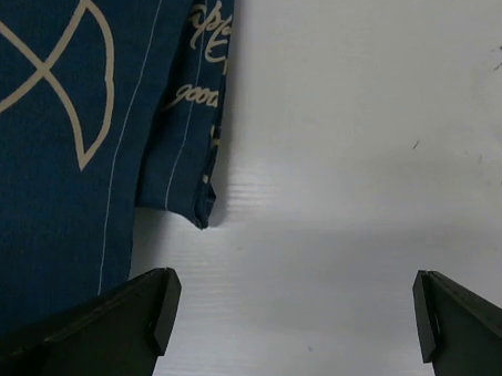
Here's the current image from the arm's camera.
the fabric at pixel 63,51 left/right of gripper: left
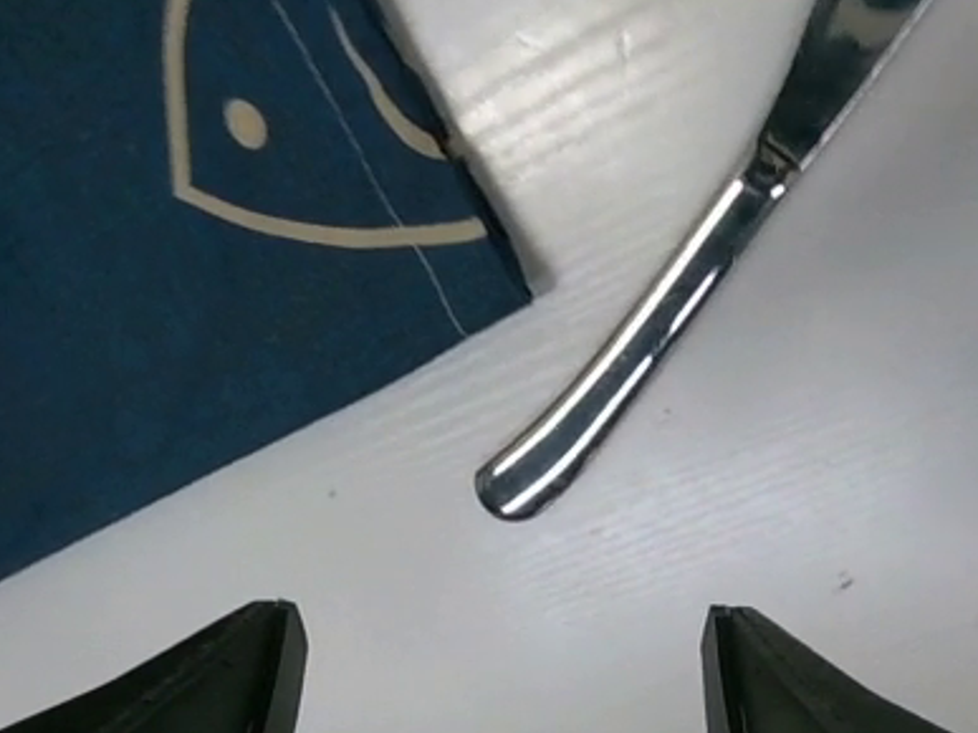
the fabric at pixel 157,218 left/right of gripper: left
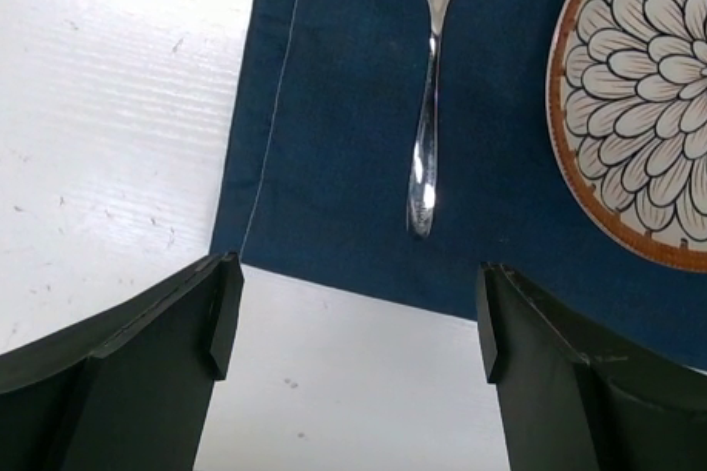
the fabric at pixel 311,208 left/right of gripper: left
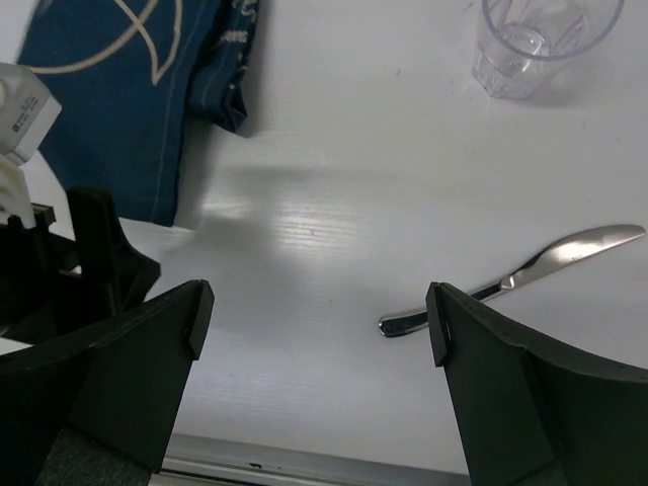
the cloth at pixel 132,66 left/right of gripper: left
